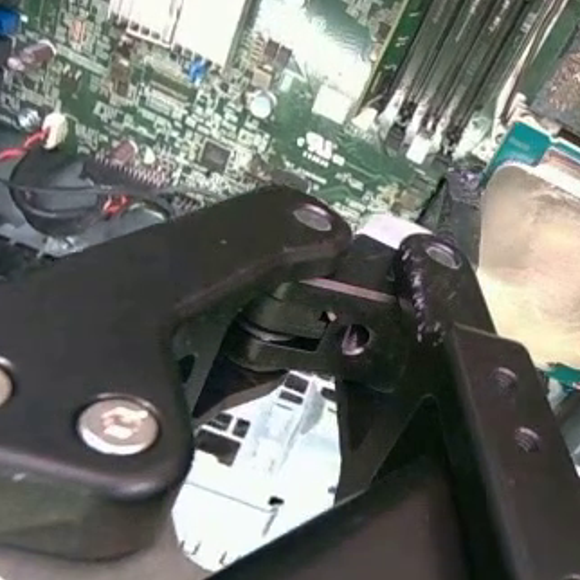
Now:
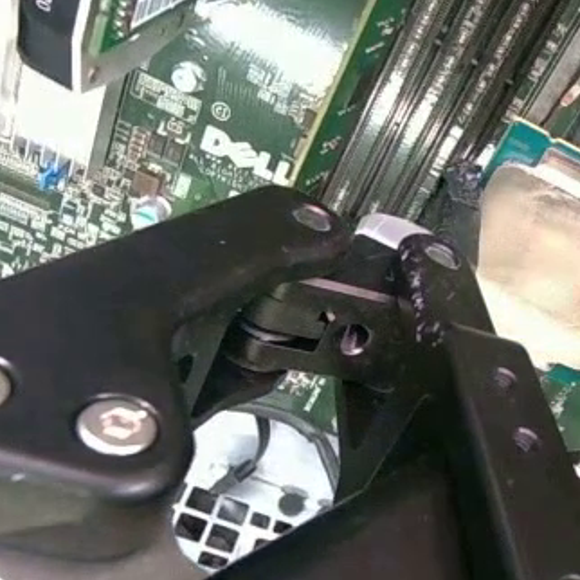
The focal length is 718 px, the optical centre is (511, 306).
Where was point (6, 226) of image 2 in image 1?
[153, 116]
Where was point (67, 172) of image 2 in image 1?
[204, 71]
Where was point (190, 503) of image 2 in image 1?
hidden
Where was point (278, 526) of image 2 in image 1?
hidden
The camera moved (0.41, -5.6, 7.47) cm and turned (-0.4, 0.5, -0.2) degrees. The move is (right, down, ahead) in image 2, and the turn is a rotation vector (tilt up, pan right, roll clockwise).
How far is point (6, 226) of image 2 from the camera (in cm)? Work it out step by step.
Same point in image 1: (153, 116)
Lens distortion: too large to triangulate
Depth by eye ≈ 21.5 cm
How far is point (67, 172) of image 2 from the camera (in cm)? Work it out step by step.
Same point in image 1: (204, 71)
Lens distortion: too large to triangulate
Depth by eye ≈ 20.2 cm
